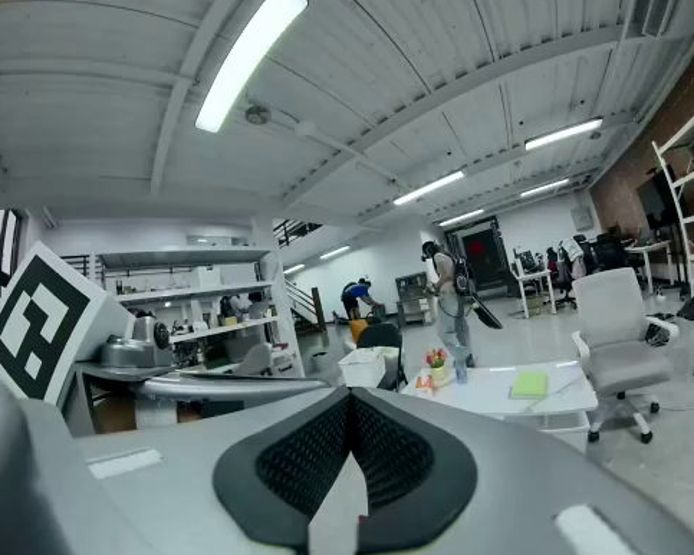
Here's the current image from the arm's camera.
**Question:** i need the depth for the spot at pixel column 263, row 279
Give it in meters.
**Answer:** The depth is 2.985 meters.

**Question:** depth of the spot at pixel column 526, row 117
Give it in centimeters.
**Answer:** The camera is 203.3 centimeters from the spot at pixel column 526, row 117.

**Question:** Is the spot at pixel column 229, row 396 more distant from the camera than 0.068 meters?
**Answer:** Yes

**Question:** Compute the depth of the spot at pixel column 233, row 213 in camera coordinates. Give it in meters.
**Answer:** I'd estimate 3.004 meters.

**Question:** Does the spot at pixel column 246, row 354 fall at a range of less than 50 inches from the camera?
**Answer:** No

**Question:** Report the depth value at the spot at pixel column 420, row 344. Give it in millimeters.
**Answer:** The camera is 3572 millimeters from the spot at pixel column 420, row 344.

